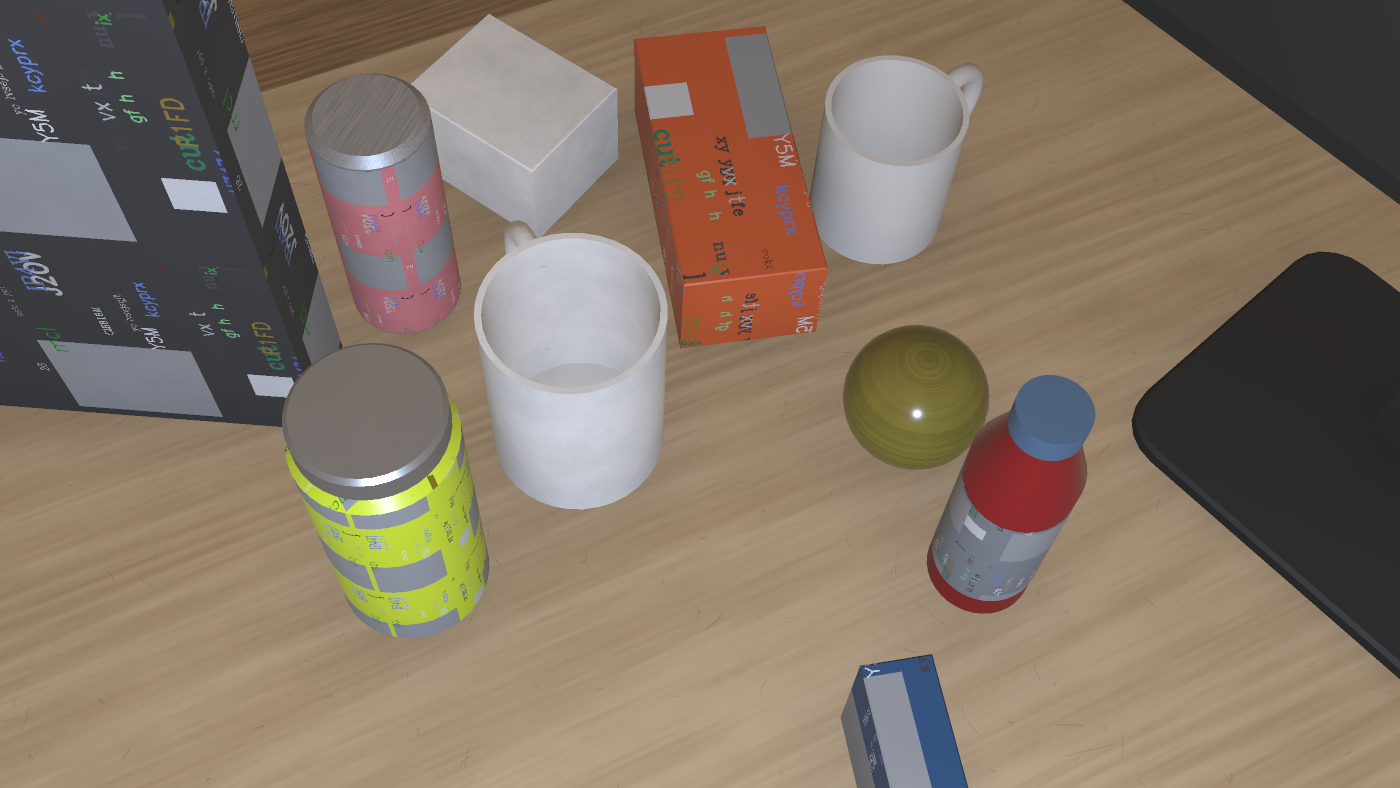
The vector from the bottle located at [1012, 496] to the box located at [727, 188] has a length of 0.222 m.
The distance between the lens and the bottle located at [1012, 496] is 0.573 m.
From the viewpoint of this photo, the box located at [727, 188] is 0.709 m away.
The scene depth at the jar located at [388, 487] is 0.526 m.
The actual distance between the spot at [872, 86] and the mug located at [573, 340] is close to 0.198 m.
Seen from the camera, of the spot at [592, 45] and the mug located at [573, 340] the further one is the spot at [592, 45].
From the jar located at [388, 487] to the spot at [1274, 702] it is 0.396 m.
The spot at [916, 139] appears at a camera distance of 0.765 m.
